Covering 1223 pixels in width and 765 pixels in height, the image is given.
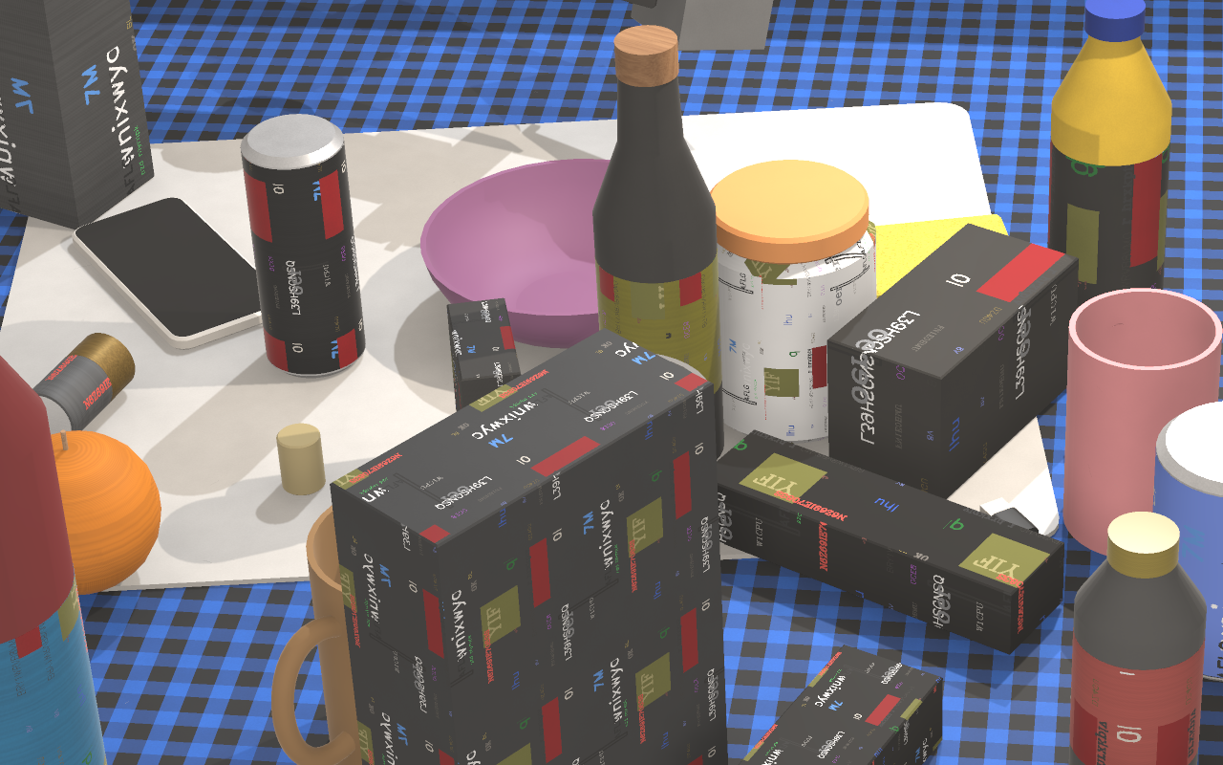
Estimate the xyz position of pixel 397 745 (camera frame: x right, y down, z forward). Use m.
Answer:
(-0.088, 0.150, 1.390)

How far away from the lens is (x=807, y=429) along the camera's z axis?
1.691 m

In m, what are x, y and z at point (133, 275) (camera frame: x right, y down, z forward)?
(-0.264, -0.059, 1.855)

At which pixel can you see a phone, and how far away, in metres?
[174, 272], 1.856 metres

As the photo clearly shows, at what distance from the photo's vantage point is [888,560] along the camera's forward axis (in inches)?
61.76

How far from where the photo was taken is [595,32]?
2093 mm

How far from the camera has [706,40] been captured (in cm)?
185.6

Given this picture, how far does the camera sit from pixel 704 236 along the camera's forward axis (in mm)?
1618

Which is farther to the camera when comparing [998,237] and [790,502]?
[998,237]

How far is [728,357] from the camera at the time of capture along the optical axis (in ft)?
5.522

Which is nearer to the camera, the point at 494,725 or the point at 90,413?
the point at 494,725

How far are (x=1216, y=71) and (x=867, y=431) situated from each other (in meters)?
0.475

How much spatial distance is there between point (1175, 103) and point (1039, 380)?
0.344 meters

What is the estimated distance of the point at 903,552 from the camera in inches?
61.47

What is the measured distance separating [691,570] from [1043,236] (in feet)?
1.675

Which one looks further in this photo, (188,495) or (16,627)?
(188,495)

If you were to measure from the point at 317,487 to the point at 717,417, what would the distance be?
0.203m

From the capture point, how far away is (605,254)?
5.329 ft
